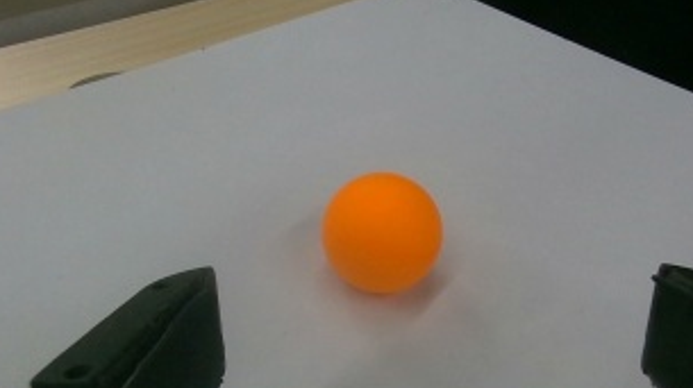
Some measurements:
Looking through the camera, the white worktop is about 0.27 m away.
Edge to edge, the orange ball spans 0.04 m.
